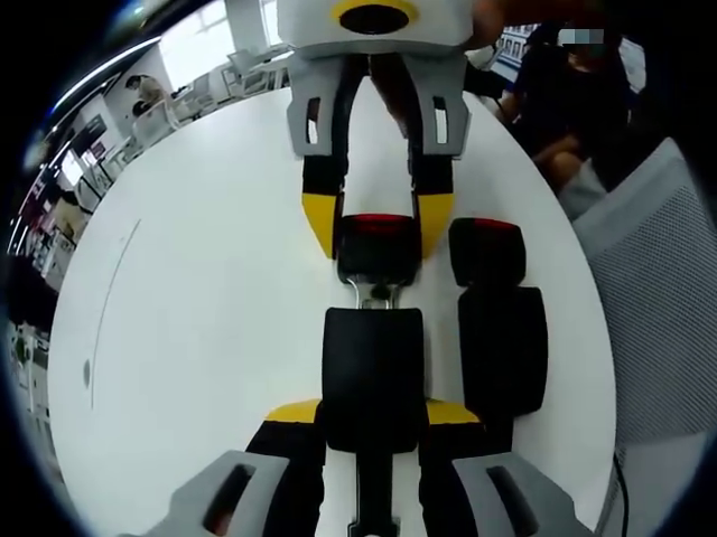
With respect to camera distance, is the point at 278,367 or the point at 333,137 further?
the point at 278,367

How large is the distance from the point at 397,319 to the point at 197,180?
1.038 ft

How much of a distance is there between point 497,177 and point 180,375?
0.350 metres

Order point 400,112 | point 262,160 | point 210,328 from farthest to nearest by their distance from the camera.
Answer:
1. point 262,160
2. point 210,328
3. point 400,112

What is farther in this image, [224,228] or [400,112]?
[224,228]

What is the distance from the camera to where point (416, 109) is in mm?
105

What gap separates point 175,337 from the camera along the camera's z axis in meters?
0.146

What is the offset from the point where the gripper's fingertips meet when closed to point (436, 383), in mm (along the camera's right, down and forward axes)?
(37, 0, 16)

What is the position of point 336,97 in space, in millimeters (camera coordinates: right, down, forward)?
(-18, -104, 101)

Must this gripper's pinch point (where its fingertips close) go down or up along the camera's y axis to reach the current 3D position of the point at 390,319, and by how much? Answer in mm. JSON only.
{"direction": "up", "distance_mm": 42}

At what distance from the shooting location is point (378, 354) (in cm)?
10.8

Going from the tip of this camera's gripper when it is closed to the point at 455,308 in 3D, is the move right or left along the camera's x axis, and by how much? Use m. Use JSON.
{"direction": "right", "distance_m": 0.054}

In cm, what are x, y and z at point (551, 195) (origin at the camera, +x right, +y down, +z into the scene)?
(21.2, -10.6, 20.2)

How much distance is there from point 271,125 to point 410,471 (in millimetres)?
436

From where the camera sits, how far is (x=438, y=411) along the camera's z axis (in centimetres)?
8.7

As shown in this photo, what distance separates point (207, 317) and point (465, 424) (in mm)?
183

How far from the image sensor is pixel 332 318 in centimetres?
11.9

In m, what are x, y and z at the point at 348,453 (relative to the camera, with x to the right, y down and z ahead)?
(-0.012, 0.099, 0.115)

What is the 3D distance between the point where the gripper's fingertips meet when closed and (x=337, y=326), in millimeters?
43

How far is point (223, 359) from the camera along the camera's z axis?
14.0cm

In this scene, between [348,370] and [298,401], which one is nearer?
[348,370]

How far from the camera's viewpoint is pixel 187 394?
127 millimetres

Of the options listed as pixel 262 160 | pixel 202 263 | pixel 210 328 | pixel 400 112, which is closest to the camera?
pixel 400 112

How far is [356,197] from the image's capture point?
196 mm

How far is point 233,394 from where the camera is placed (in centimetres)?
12.9

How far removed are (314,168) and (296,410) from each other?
12.8 cm

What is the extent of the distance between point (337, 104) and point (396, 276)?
0.111m
